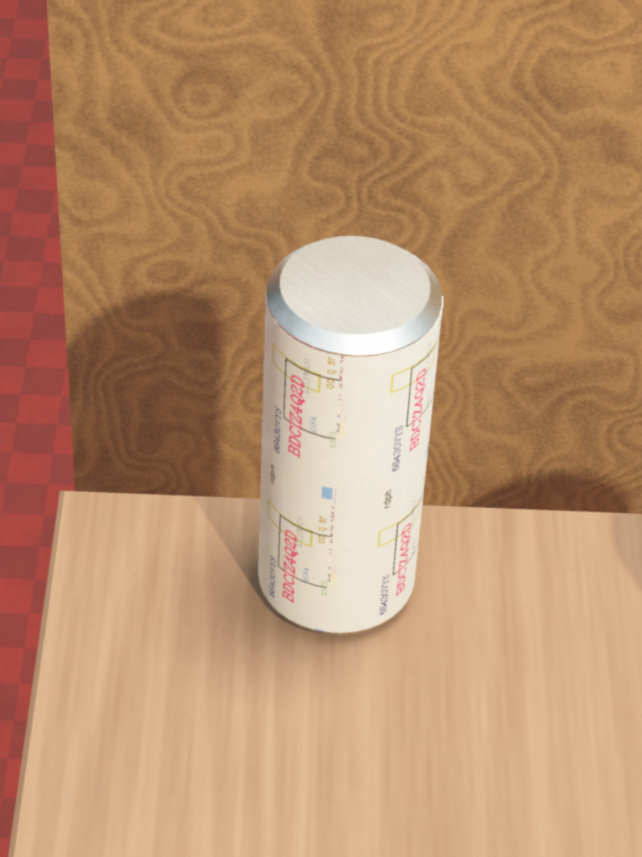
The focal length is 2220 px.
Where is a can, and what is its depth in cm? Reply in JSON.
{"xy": [345, 430], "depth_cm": 66.8}
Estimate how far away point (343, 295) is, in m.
0.658
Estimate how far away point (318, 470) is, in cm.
68.2
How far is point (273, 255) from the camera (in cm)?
84.9
